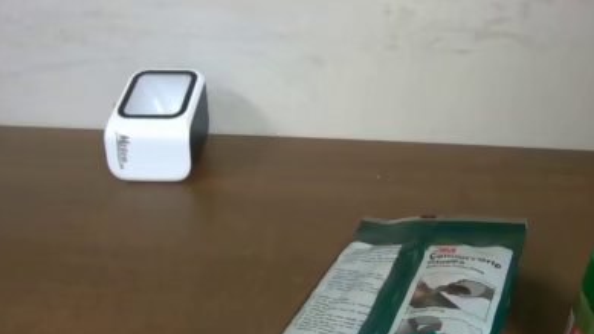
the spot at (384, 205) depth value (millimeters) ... 484
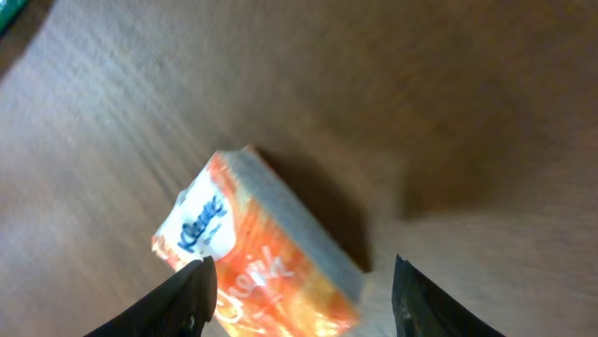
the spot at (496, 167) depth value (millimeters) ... 102
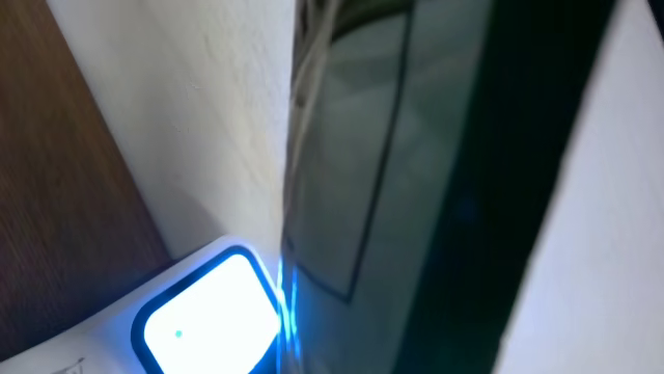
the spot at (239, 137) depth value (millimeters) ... 262
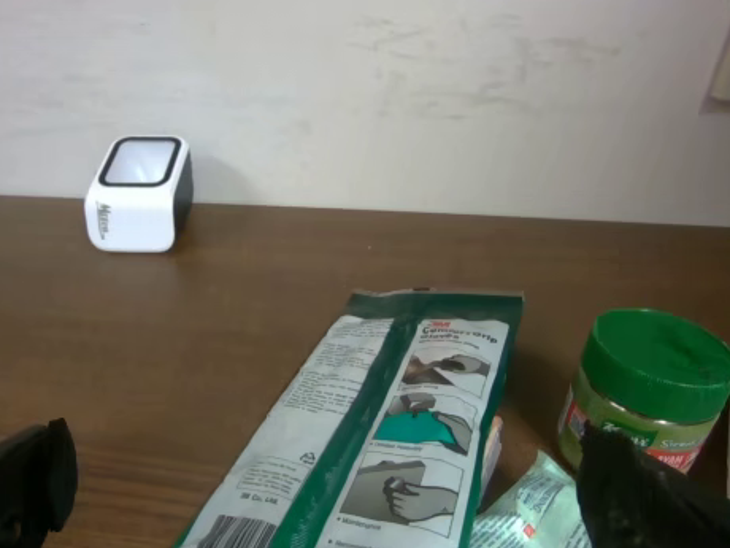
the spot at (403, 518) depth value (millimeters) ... 233
